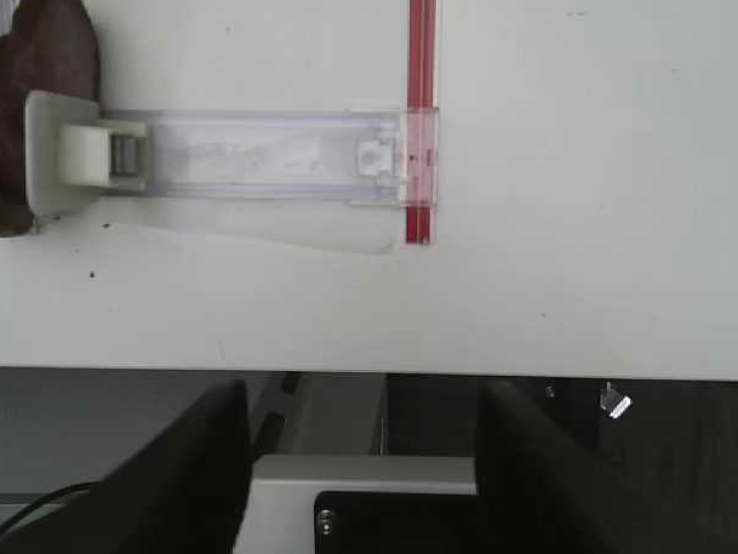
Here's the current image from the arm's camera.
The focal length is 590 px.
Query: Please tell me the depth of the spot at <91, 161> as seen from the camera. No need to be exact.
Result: 20 cm
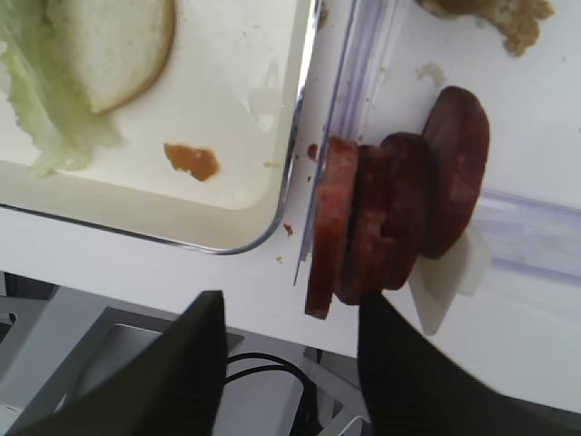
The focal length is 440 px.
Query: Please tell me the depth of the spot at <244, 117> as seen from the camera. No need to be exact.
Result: 19 cm
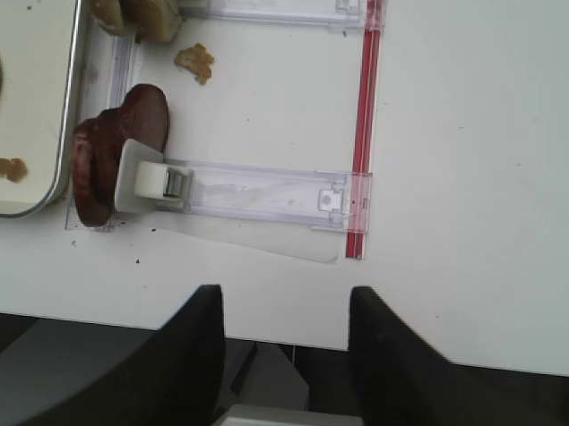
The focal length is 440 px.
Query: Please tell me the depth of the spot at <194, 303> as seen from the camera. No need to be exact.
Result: 11 cm
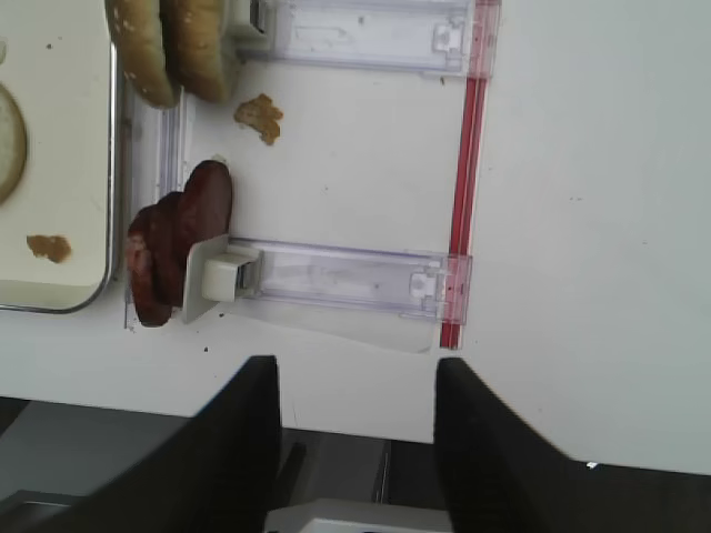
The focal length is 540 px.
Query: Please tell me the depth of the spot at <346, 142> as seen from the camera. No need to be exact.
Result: 29 cm
